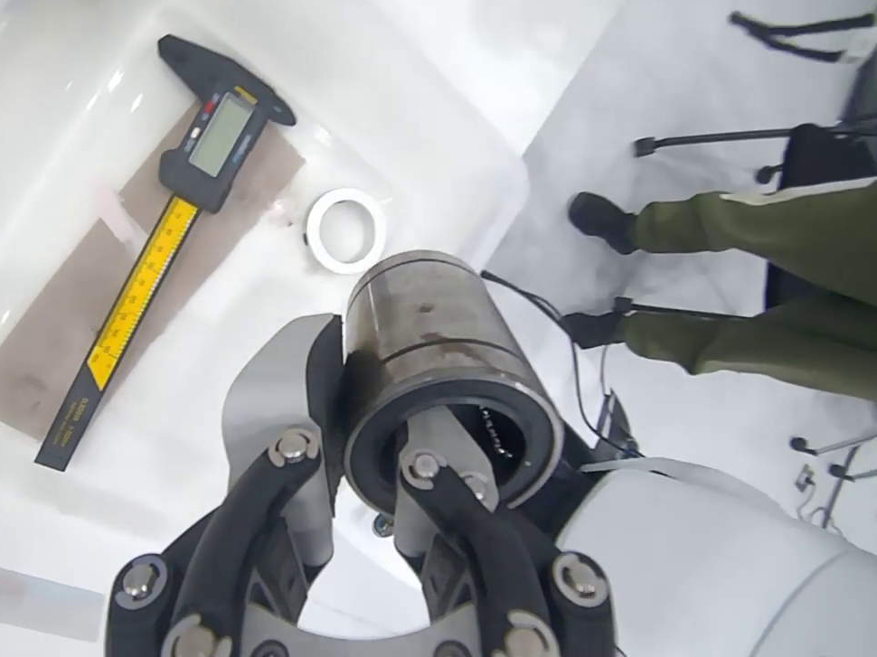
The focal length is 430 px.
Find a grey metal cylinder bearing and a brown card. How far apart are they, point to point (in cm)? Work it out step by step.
Grey metal cylinder bearing: pixel (443, 338), depth ≈ 11.1 cm
Brown card: pixel (18, 381), depth ≈ 22.0 cm
Gap in the image plane ≈ 20.6 cm
Depth gap = 22.0 - 11.1 = 10.9 cm
Total distance = √(gap in the image plane² + depth gap²) = √(20.6² + 10.9²) = 23.3 cm
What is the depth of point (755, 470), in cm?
179.1
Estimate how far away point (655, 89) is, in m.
1.215
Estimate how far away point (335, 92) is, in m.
0.249
